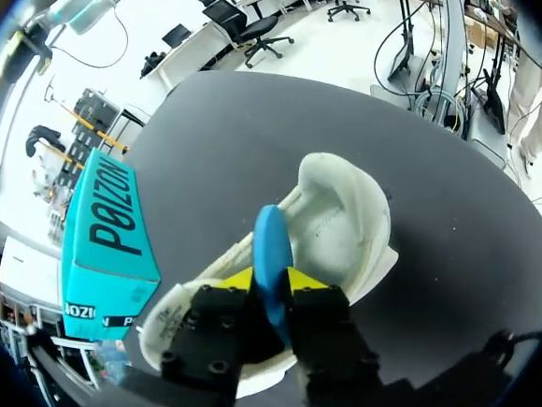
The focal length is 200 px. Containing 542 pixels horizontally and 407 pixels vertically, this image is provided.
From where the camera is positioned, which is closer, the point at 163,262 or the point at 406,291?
the point at 406,291

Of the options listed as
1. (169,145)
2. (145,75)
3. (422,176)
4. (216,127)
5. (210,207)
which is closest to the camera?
(422,176)

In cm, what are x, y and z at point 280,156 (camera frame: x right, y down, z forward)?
(1.3, -6.1, 25.2)

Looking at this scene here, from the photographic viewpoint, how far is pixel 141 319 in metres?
0.269

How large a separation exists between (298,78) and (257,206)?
246mm

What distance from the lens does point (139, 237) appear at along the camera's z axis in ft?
1.018

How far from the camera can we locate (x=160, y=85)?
82.36 inches

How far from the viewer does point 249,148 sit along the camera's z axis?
0.285 metres

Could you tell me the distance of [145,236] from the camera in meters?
0.327

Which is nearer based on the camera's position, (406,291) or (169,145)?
(406,291)

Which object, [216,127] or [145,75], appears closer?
[216,127]

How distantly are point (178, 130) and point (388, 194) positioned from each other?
46.9 cm

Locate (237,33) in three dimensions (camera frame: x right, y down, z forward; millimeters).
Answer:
(-340, -1782, 1469)

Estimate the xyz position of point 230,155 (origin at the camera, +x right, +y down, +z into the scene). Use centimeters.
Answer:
(-6.3, -7.5, 29.8)

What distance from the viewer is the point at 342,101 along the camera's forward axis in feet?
0.790

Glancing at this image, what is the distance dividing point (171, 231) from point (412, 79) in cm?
111.2

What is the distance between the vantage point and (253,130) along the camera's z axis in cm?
29.6

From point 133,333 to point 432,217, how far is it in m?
0.534

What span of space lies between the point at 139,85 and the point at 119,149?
962mm

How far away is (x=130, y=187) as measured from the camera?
40.7 cm

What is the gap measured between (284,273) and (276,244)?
19 millimetres

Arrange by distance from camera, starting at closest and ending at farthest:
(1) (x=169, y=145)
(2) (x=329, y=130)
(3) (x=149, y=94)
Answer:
(2) (x=329, y=130) → (1) (x=169, y=145) → (3) (x=149, y=94)

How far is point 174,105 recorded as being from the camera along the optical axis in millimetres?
534
